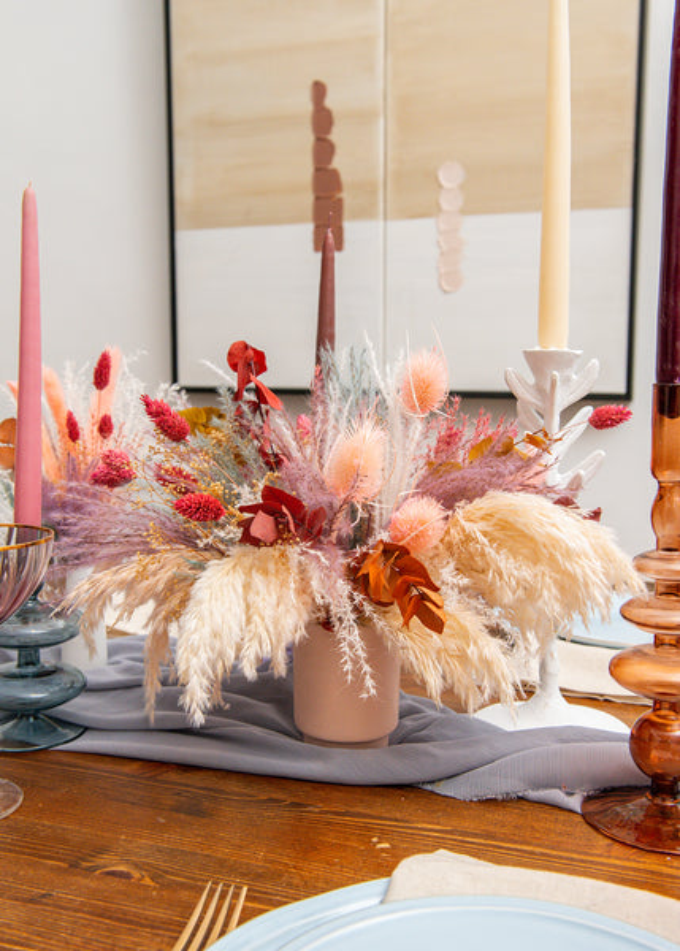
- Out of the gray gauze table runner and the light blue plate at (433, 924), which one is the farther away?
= gray gauze table runner
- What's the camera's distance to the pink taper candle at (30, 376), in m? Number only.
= 1.126
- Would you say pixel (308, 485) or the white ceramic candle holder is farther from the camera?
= white ceramic candle holder
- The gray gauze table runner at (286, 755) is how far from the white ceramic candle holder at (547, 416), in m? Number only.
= 0.403
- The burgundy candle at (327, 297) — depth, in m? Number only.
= 1.186
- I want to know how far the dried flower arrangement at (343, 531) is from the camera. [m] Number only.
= 1.085
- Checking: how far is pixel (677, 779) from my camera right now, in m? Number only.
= 1.038
